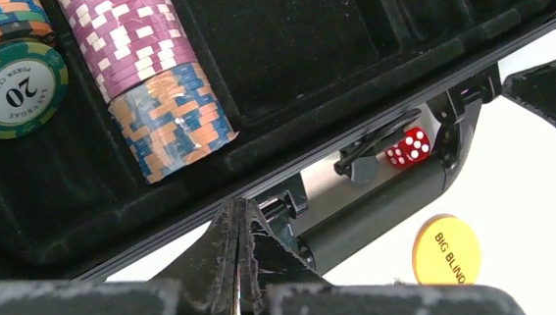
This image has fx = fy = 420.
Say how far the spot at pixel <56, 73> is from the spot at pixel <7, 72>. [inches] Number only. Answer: 0.7
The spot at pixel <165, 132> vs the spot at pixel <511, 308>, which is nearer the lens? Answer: spot at pixel <511, 308>
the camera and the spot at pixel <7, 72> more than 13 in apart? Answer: No.
